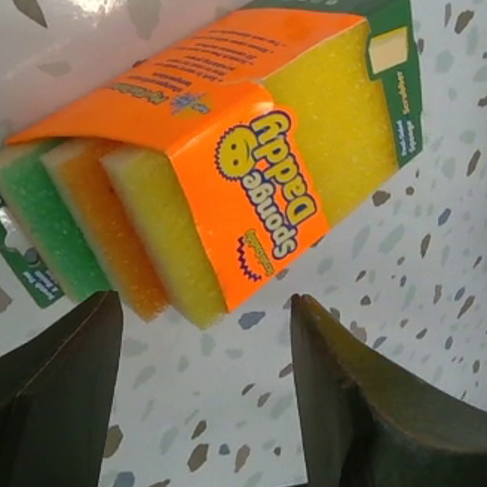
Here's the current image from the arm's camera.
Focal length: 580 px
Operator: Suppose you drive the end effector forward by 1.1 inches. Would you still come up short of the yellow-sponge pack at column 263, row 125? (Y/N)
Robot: Y
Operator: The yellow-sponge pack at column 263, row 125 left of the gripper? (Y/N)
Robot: N
